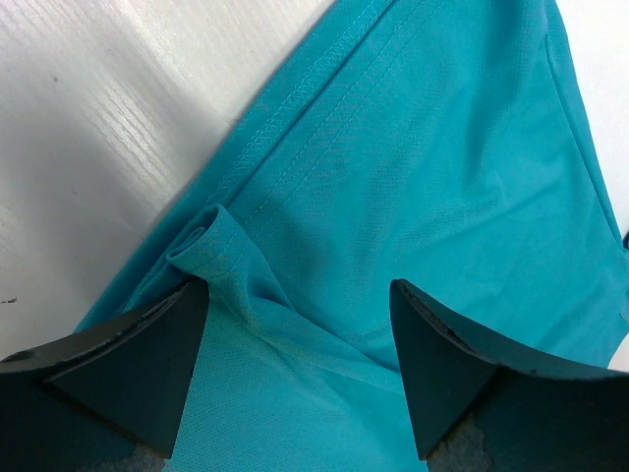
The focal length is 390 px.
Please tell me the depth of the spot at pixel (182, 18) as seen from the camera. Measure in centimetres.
The range from the camera to the spot at pixel (182, 18) is 12.1 centimetres.
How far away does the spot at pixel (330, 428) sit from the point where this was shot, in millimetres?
The spot at pixel (330, 428) has a depth from the camera of 219 millimetres.
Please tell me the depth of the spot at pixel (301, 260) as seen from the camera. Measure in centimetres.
From the lens, the spot at pixel (301, 260) is about 17.5 centimetres away.
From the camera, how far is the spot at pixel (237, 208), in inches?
The distance between the lens and the spot at pixel (237, 208) is 6.0 inches.
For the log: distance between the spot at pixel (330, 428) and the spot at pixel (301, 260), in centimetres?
The spot at pixel (330, 428) and the spot at pixel (301, 260) sit about 10.9 centimetres from each other.
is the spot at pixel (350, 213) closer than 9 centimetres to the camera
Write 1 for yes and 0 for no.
0
